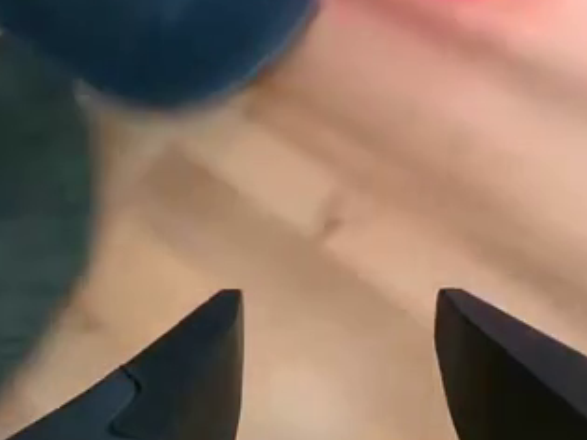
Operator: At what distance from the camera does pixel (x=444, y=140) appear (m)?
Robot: 0.275 meters.
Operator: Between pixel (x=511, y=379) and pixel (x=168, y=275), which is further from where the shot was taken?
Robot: Pixel (x=168, y=275).
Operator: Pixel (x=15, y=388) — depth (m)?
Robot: 0.275 meters.
